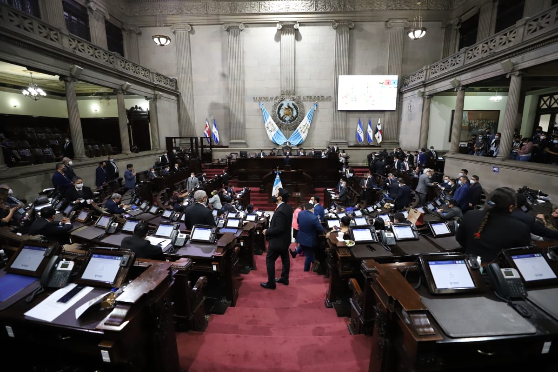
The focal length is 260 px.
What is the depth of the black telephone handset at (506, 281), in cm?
211.3
